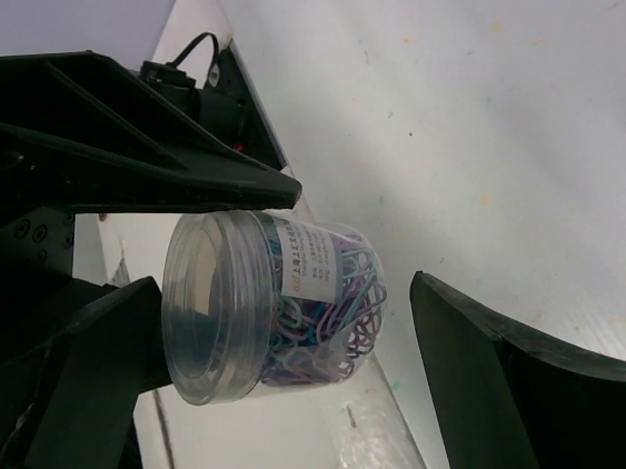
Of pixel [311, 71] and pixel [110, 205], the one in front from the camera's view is pixel [110, 205].
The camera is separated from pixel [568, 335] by 244 mm.
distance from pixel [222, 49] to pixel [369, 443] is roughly 458 mm
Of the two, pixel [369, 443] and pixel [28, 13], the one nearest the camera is pixel [369, 443].
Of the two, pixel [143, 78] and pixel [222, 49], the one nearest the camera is pixel [143, 78].
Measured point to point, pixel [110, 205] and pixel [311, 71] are 343 mm apart.
